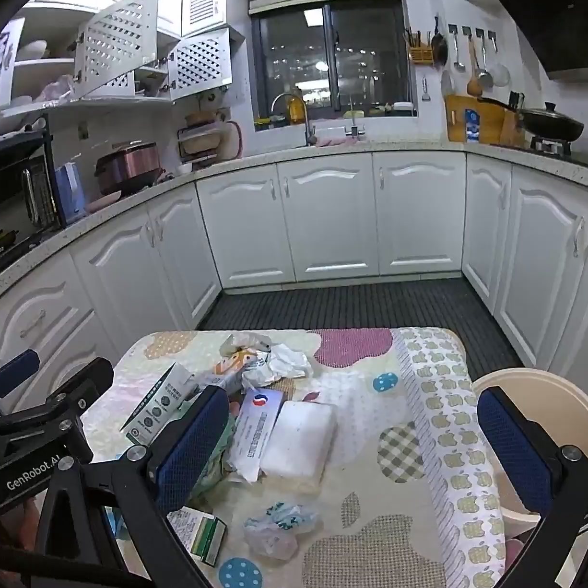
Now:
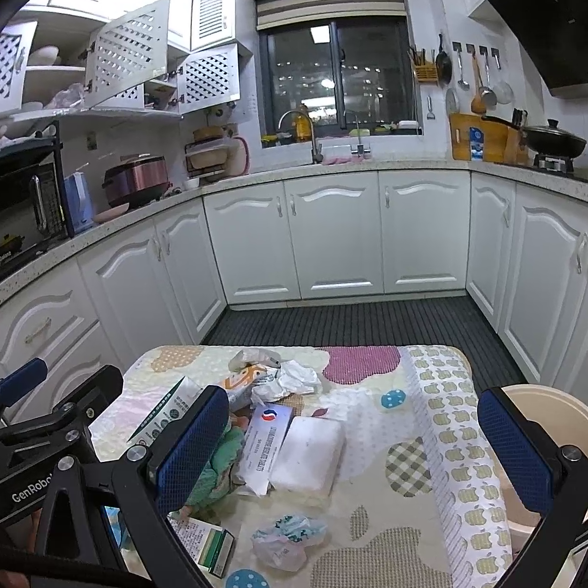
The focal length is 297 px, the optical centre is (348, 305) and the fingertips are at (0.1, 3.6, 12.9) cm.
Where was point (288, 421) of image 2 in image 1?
[279, 406]
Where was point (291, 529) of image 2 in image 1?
[281, 516]
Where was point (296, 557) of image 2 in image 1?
[287, 545]
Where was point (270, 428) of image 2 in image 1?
[261, 413]
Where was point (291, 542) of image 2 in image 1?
[281, 529]
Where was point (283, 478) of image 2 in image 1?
[274, 465]
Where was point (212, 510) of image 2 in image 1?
[204, 497]
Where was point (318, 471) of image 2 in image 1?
[309, 457]
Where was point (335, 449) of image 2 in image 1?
[326, 434]
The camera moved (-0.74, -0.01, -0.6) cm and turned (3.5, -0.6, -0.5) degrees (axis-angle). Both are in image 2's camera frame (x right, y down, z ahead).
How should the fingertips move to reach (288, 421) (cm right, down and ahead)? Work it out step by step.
Match in image 1: (279, 406)
Lens distortion: small
With the camera's turn undone = (279, 406) rotated by (-3.5, 0.6, 0.5) degrees = (280, 426)
Shift in x = 280 - 288 = -8 px, too small to triangulate
Depth by eye ≈ 32.1 cm
Right of the camera ≈ -6.9 cm
Down from the camera ≈ 13.5 cm
From the fingertips = (right, down, depth) - fingertips = (-6.9, 13.5, 32.1) - (0.1, 3.6, 12.9) = (-7.0, 9.9, 19.2) cm
If I closed now, would that point be between the fingertips? no
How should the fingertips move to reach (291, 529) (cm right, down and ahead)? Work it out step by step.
Match in image 1: (281, 516)
Lens distortion: too large to triangulate
Depth by eye ≈ 19.7 cm
Right of the camera ≈ -4.9 cm
Down from the camera ≈ 19.2 cm
From the fingertips = (right, down, depth) - fingertips = (-4.9, 19.2, 19.7) - (0.1, 3.6, 12.9) = (-5.0, 15.6, 6.8) cm
If I closed now, would that point be between the fingertips? no
